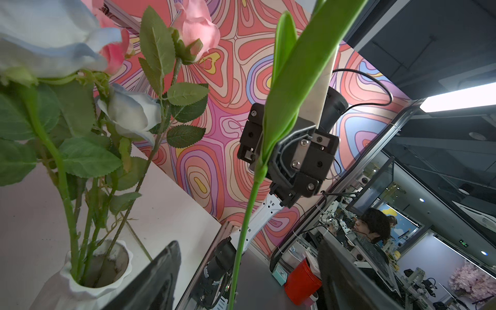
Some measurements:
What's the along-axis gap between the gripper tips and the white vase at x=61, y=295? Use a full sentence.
The along-axis distance from the fingertips to the white vase at x=61, y=295 works out to 4.0 centimeters.
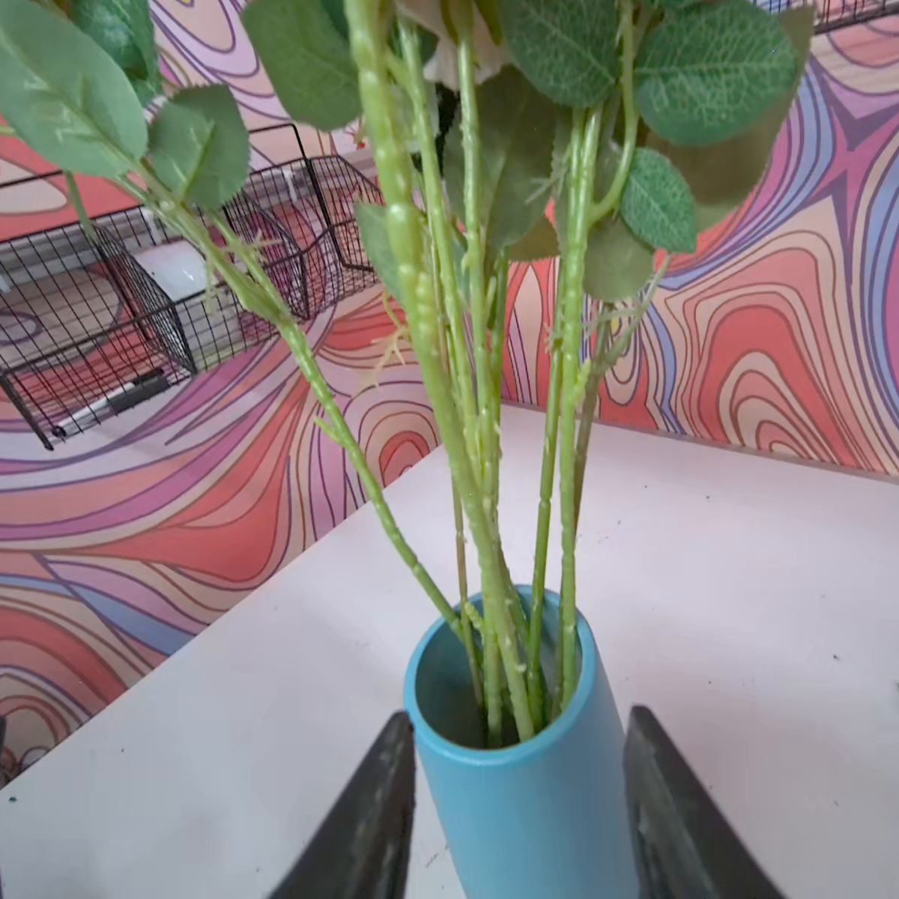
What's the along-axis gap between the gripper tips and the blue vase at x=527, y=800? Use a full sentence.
The along-axis distance from the fingertips to the blue vase at x=527, y=800 works out to 3.7 centimeters.
